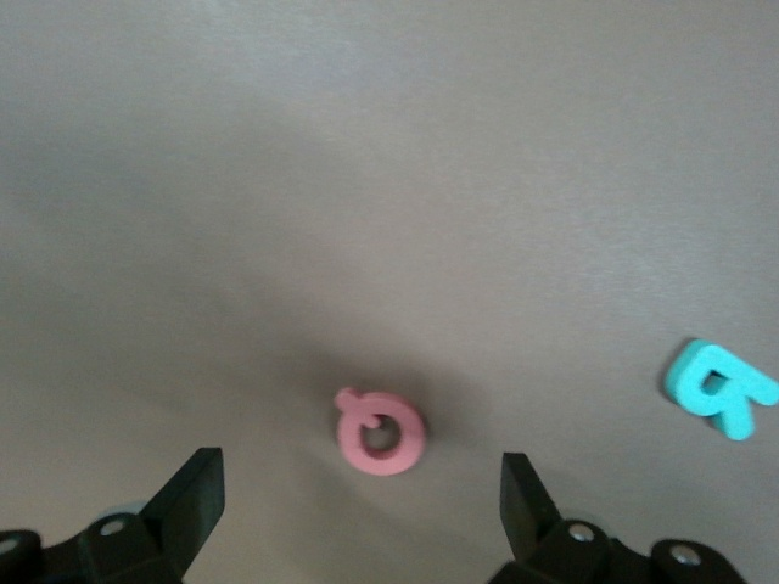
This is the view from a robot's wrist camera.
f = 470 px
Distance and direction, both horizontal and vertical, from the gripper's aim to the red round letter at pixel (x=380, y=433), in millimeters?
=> 5 mm right; 6 mm up.
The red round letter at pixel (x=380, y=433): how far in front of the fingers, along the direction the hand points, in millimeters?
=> Approx. 23 mm.
